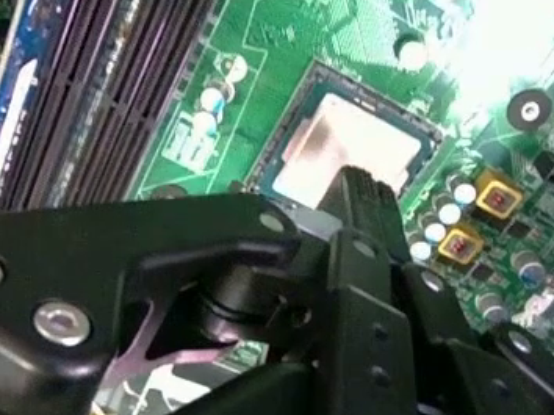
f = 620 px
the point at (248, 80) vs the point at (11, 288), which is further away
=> the point at (248, 80)
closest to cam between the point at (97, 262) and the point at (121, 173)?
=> the point at (97, 262)
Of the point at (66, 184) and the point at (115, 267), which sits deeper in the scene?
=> the point at (66, 184)
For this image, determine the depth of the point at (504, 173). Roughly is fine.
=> 18cm
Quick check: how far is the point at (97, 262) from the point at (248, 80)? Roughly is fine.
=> 10cm
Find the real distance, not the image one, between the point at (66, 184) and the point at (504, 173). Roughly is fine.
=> 13cm
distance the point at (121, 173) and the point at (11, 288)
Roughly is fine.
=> 11cm
